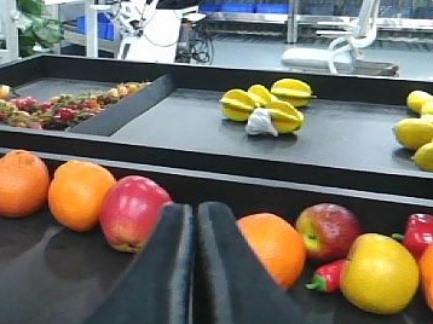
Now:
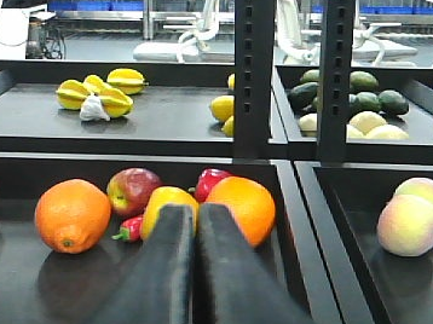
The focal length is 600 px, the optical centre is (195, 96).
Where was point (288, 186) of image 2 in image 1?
out of view
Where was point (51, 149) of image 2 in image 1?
[226, 168]
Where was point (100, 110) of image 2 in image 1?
[268, 124]
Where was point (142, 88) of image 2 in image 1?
[308, 101]
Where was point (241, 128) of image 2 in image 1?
out of view
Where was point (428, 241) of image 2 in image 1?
out of view
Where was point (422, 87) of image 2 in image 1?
out of view
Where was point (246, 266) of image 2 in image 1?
on the gripper
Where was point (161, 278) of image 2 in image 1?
on the gripper
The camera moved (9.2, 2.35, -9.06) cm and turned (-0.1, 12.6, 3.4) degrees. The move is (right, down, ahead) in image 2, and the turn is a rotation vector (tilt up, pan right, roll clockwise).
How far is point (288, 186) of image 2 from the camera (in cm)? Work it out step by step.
Same point in image 1: out of view, so can't triangulate
Depth by eye ≈ 79.8 cm
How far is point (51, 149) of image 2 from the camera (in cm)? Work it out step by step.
Same point in image 1: (226, 168)
Lens distortion: small
With the camera's turn undone = (226, 168) rotated by (0.1, -12.6, -3.4) degrees = (97, 170)
Shift in x = 97 − 51 = 46 px
Pixels from centre = 97 − 195 = -98 px
Depth = (focal length × move right − pixels from centre × move ahead) ÷ shift = (600 × 9.2 − (-98) × (-9.06)) ÷ 46 = (5520 − 887.88) ÷ 46 = 4632.12 ÷ 46 = 100.7 cm
